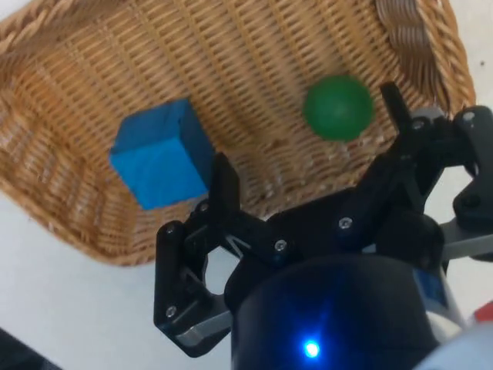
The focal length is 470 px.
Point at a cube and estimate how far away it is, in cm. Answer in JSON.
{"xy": [161, 153], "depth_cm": 29.1}
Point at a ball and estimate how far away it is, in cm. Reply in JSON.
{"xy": [337, 106], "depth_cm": 29.3}
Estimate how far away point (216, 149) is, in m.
0.352
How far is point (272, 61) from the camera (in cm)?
30.7
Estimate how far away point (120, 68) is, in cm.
31.5
